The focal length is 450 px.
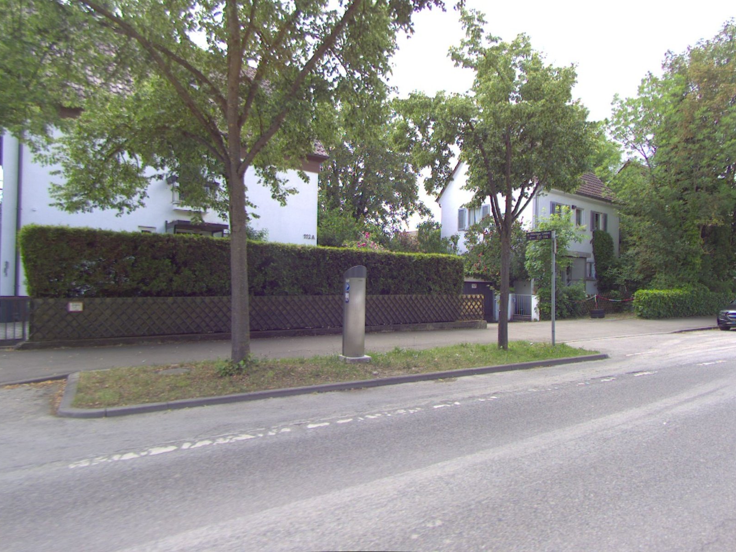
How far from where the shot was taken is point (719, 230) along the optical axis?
25.8 m

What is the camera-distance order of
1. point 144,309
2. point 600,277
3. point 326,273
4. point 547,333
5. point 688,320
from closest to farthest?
point 144,309
point 326,273
point 547,333
point 688,320
point 600,277

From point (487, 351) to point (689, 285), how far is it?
18.8m

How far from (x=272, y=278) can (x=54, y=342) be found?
474 cm

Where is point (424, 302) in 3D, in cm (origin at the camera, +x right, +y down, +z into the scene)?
(173, 80, 1397)

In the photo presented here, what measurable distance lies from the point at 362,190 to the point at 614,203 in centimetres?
1639

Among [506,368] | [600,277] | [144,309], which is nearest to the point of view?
[506,368]

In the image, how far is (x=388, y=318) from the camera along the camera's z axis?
13.2m

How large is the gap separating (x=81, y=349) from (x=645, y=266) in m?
27.8

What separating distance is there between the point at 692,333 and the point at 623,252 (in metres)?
13.5

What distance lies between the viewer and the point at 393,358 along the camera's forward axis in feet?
29.2

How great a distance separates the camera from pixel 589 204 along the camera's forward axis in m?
27.8

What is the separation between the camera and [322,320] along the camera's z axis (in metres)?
12.1

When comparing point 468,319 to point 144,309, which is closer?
point 144,309

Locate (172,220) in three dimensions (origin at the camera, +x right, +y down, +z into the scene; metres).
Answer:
(-6.08, -1.66, 14.07)

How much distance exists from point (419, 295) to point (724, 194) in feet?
71.8

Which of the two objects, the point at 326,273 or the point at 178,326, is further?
the point at 326,273

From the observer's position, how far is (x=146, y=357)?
26.9 feet

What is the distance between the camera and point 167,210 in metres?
15.1

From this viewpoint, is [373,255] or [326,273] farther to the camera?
[373,255]

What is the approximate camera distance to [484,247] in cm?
2349

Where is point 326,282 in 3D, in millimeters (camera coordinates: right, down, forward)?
(-1203, 182, 13096)

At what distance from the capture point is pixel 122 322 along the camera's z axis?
966 cm
